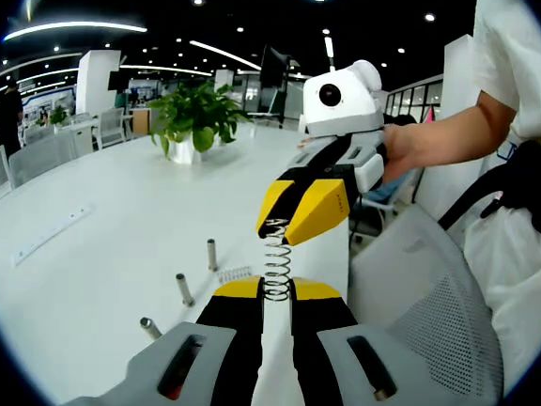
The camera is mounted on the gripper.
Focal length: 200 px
1. How far away does the point at x=237, y=201 sit from the point where this was shot? No need to be exact.
488 mm, roughly.
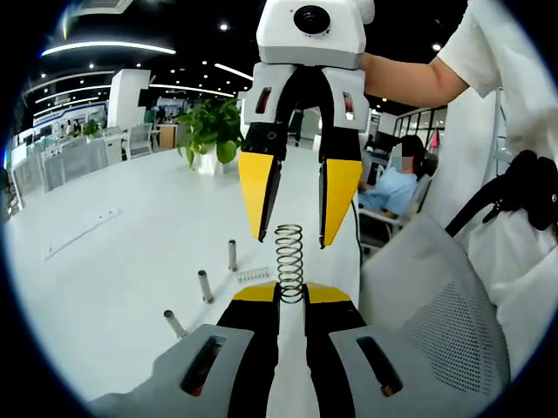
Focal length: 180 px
2. How far away does the point at x=171, y=242 sit from the point where this was shot? No need to be exact.
302 mm, roughly.
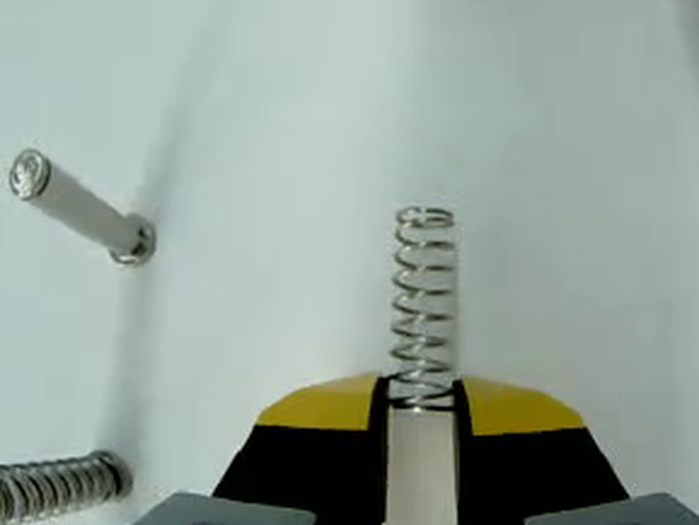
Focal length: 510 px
3. How far away does the spring seen at x=424, y=291 sit from the point where this was shot? No need to be exact.
127 mm, roughly.
